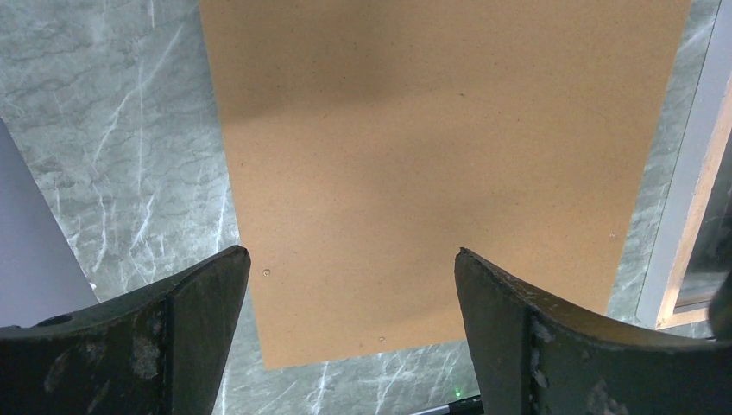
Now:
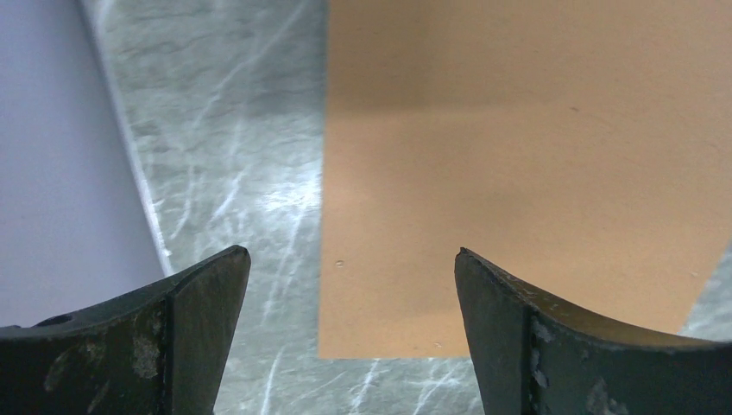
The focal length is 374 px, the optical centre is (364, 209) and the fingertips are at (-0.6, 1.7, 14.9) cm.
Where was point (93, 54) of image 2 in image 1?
out of view
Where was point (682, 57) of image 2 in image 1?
[549, 36]
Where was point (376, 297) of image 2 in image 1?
[312, 301]
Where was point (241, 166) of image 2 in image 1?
[150, 190]
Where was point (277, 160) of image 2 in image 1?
[185, 180]
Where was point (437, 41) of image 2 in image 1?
[315, 47]
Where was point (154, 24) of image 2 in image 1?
[34, 64]
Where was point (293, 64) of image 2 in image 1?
[182, 86]
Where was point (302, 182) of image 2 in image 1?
[214, 198]
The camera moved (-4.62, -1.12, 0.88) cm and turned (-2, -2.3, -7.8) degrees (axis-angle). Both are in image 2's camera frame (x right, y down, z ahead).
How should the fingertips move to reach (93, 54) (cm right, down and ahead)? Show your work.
In image 1: out of view, so can't triangulate
Depth by eye ≈ 19.5 cm
Right of the camera ≈ -14.4 cm
Down from the camera ≈ -8.2 cm
Offset = (right, down, depth) − fingertips = (-14.4, -8.2, 19.5) − (-0.6, 1.7, 14.9) = (-13.8, -9.9, 4.6) cm
Is that point where the fingertips would close? no
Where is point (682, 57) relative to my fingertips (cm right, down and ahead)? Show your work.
In image 1: (549, 36)
Lens distortion: small
With the camera's turn undone = (549, 36) rotated by (2, 2.3, 7.8) degrees = (595, 45)
Parallax in x = 595 − 682 = -87 px
Pixels from centre = 595 − 364 = 231 px
Depth = (focal length × move right − pixels from centre × move ahead) ÷ parallax = (374 × (-4.62) − 231 × 0.88) ÷ (-87) = (-1727.88 − 203.28) ÷ (-87) = -1931.16 ÷ (-87) = 22.2 cm
Right of the camera ≈ 19.1 cm
Down from the camera ≈ -9.2 cm
Offset = (right, down, depth) − fingertips = (19.1, -9.2, 22.2) − (-0.6, 1.7, 14.9) = (19.7, -10.9, 7.3) cm
Is that point where the fingertips would close? no
